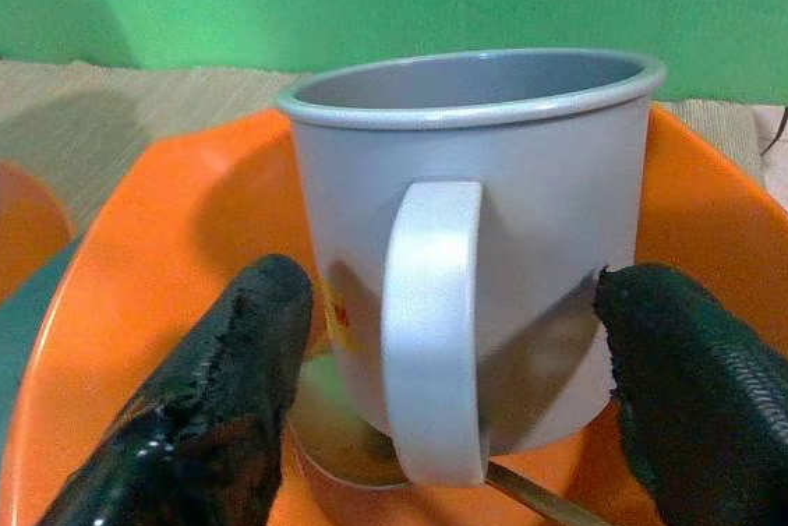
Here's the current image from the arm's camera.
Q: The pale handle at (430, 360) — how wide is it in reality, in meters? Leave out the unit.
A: 0.013
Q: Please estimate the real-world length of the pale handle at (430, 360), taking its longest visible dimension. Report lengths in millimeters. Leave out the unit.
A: 47
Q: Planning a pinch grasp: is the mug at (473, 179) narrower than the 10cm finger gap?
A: Yes
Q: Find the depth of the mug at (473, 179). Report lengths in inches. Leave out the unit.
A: 3.9
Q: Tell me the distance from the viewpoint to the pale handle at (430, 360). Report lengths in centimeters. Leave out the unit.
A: 7.6
